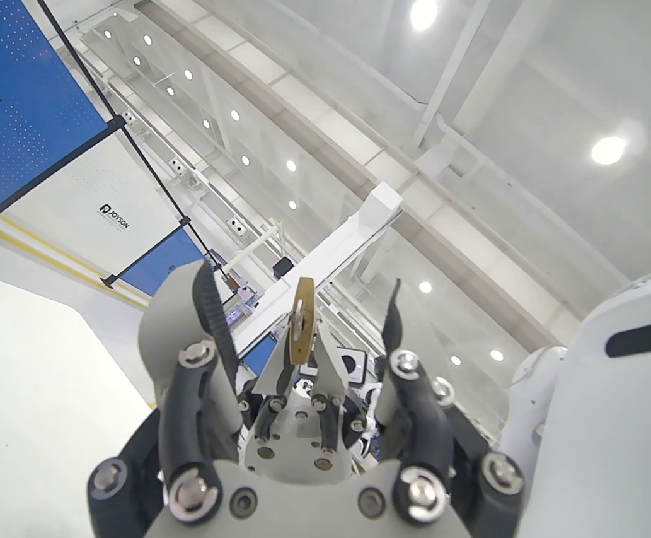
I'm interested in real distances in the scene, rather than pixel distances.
The estimated distance from the spot at pixel (145, 273) to the spot at pixel (544, 296) is 7.2 m.
Checking the spot at pixel (73, 160) against the spot at pixel (276, 152), the farther from the camera turns out to be the spot at pixel (276, 152).
The camera sees the spot at pixel (544, 296) at a depth of 6.1 m.
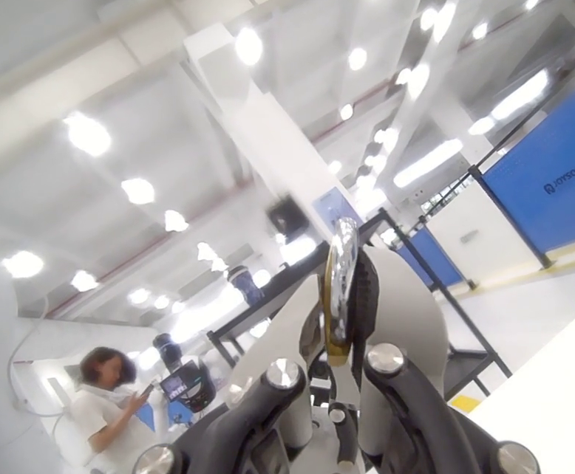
The estimated distance from the spot at pixel (355, 119) to the lock near (339, 293) is 6.9 m.
Checking the lock near (339, 293) against the spot at pixel (150, 306), the farther from the camera turns out to be the spot at pixel (150, 306).
The camera sees the spot at pixel (355, 119) at a depth of 6.6 m.
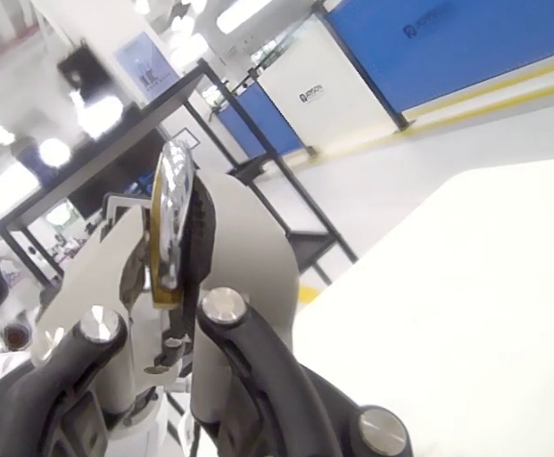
The estimated distance from the spot at pixel (439, 265) to the spot at pixel (519, 68) is 2.6 m.
Checking the spot at pixel (439, 265) against the spot at pixel (353, 51), the farther from the camera turns out to be the spot at pixel (353, 51).
The camera sees the spot at pixel (504, 387) at a depth of 0.4 m.
